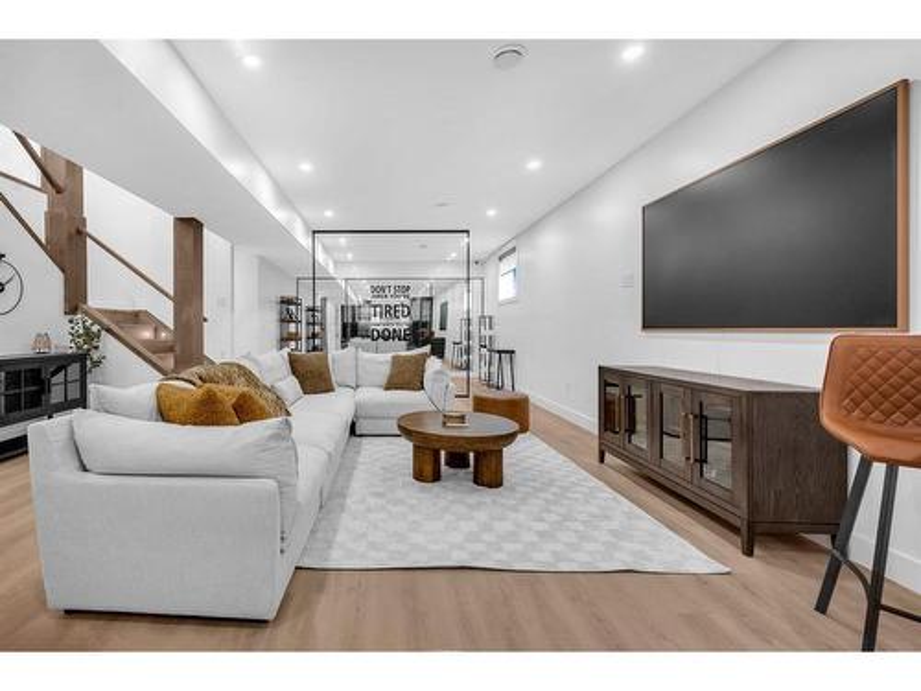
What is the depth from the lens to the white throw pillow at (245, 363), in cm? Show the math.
Opposite edges: (231, 359), (262, 378)
Actual size across the view: about 29.4 cm
Size in pixels = sqrt((262 - 231)^2 + (378 - 359)^2) = 36 px
Focal length: about 450 px
Distance = focal length * actual size / size in pixels = 450 * 29.4 / 36 = 367.5 cm
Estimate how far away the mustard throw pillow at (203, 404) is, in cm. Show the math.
Opposite edges: (156, 402), (235, 412)
Actual size across the view: about 30.8 cm
Size in pixels = sqrt((235 - 156)^2 + (412 - 402)^2) = 80 px
Distance = focal length * actual size / size in pixels = 450 * 30.8 / 80 = 173.2 cm
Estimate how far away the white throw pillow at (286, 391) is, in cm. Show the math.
Opposite edges: (278, 381), (295, 404)
Actual size across the view: about 25.2 cm
Size in pixels = sqrt((295 - 278)^2 + (404 - 381)^2) = 29 px
Distance = focal length * actual size / size in pixels = 450 * 25.2 / 29 = 391.0 cm
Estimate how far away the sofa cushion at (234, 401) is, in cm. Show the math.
Opposite edges: (204, 387), (273, 416)
Actual size across the view: about 33.3 cm
Size in pixels = sqrt((273 - 204)^2 + (416 - 387)^2) = 75 px
Distance = focal length * actual size / size in pixels = 450 * 33.3 / 75 = 199.8 cm
